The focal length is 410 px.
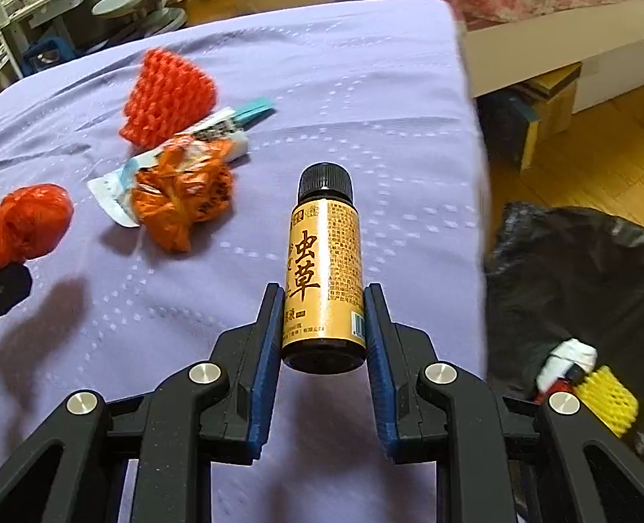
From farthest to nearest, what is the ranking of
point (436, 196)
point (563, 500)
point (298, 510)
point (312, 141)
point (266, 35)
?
point (266, 35) → point (312, 141) → point (436, 196) → point (298, 510) → point (563, 500)

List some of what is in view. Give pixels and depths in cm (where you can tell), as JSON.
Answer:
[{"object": "crumpled orange wrapper", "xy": [182, 197], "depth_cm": 18.9}, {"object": "yellow foam net", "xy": [608, 401]}, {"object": "red foam net", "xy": [166, 98]}, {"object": "small gold bottle", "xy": [324, 279], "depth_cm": 11.2}, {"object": "black-lined trash bin", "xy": [608, 293], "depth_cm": 31.0}]

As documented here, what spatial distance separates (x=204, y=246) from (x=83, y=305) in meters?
0.077

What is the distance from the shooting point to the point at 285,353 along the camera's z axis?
0.350ft

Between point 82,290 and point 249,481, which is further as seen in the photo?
point 82,290

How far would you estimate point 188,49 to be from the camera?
1.227ft

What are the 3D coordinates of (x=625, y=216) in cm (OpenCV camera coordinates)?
(76.3, -8.0, 81.2)

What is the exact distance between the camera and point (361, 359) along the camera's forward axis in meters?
0.108

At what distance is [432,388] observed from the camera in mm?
78

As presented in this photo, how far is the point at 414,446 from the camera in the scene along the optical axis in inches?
2.80

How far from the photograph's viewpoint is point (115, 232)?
22.2 cm

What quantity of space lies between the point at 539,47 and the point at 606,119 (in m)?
0.492

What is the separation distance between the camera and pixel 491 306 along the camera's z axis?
30.7 centimetres

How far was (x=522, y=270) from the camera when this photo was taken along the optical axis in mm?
314

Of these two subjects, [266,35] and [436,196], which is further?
[266,35]

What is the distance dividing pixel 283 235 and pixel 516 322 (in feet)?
0.748

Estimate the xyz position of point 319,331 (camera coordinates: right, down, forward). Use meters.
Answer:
(-0.001, 0.018, 0.103)
